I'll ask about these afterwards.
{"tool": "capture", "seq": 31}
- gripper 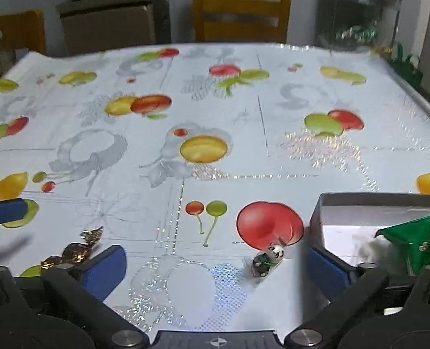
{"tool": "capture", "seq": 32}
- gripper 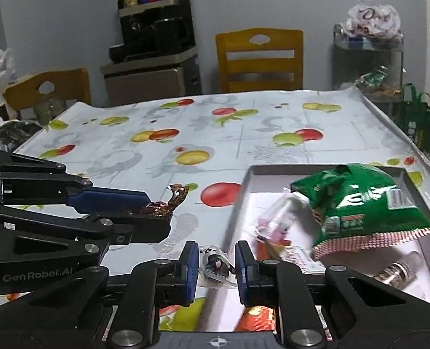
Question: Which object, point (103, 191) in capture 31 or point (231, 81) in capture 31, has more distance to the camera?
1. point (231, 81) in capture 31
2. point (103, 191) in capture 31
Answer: 1. point (231, 81) in capture 31

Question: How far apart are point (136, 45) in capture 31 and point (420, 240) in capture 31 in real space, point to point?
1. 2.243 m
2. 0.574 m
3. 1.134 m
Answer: 3. 1.134 m

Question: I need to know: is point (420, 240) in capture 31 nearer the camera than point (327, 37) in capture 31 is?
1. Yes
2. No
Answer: 1. Yes

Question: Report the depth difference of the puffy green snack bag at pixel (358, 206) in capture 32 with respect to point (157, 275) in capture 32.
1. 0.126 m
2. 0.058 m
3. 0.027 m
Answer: 1. 0.126 m

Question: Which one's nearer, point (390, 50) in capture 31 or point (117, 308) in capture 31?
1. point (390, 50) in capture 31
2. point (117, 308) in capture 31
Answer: 2. point (117, 308) in capture 31

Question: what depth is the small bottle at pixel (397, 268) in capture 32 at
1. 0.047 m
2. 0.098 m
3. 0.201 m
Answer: 3. 0.201 m

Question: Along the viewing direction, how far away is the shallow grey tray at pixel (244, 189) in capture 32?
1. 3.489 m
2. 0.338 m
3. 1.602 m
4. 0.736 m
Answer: 2. 0.338 m

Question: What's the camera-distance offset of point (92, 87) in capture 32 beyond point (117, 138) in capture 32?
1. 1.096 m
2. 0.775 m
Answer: 1. 1.096 m

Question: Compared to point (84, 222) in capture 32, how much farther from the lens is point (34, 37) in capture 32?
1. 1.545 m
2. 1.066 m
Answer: 2. 1.066 m

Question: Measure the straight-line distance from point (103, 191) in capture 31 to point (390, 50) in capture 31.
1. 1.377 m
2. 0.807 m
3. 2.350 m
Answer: 1. 1.377 m

